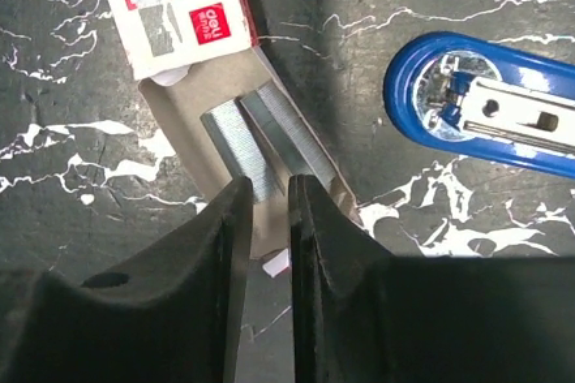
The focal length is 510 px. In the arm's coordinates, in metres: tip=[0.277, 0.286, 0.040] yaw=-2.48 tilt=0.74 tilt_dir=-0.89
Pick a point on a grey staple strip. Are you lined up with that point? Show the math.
Grey staple strip: at (223, 121)
Where the gripper would land if lowered vertically: (272, 173)
Offset right in the picture ≈ -0.015 m
Offset up in the picture ≈ 0.017 m
Picture right, in the arm's axes = (cos(yaw), sin(yaw)) = (cos(-2.48), sin(-2.48)) = (-0.789, -0.614)
Picture up, in the arm's axes = (-sin(yaw), cos(yaw)) = (0.614, -0.789)
Move = offset right × picture right + offset up × picture up = -0.015 × (-0.789, -0.614) + 0.017 × (0.614, -0.789) = (0.022, -0.004) m
Target = tip + move = (0.277, 0.286) + (0.022, -0.004) = (0.299, 0.282) m
Length of the move = √(0.022² + (-0.004)²) = 0.022 m
Lined up (within 0.02 m)? 0.022 ≥ 0.02, so no
